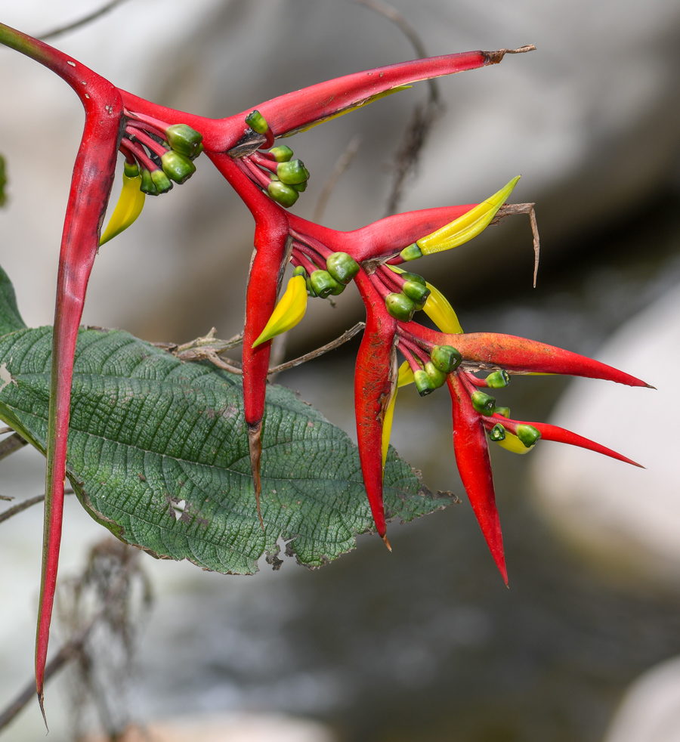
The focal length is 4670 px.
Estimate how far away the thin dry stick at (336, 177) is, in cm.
248.2
